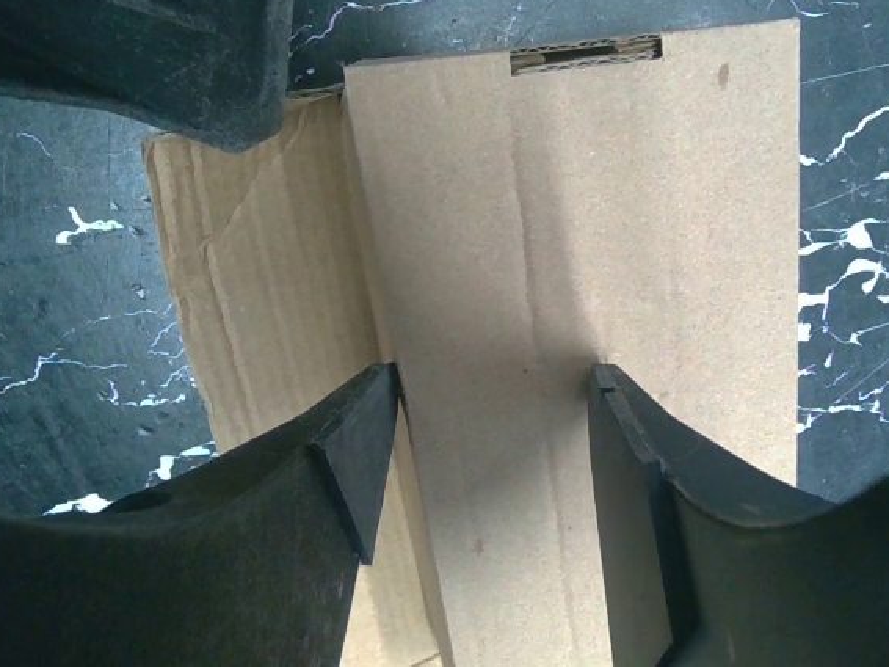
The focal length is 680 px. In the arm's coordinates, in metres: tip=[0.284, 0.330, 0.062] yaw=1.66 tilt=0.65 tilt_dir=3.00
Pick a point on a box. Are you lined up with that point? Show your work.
Box: at (505, 220)
Where the gripper would land if it went straight down: (487, 377)
Error right in the picture ~ 0.003 m
Error up in the picture ~ 0.035 m
Picture right, in the arm's axes = (cos(yaw), sin(yaw)) = (cos(1.66), sin(1.66)) = (-0.089, 0.996)
Picture up, in the arm's axes = (-sin(yaw), cos(yaw)) = (-0.996, -0.089)
Move = error right * picture right + error up * picture up = 0.003 * (-0.089, 0.996) + 0.035 * (-0.996, -0.089) = (-0.035, 0.000) m
Target = tip + move = (0.284, 0.330) + (-0.035, 0.000) = (0.249, 0.330) m
Distance to move = sqrt((-0.035)**2 + 0.000**2) = 0.035 m
Lined up (within 0.02 m)? 0.035 >= 0.02, so no
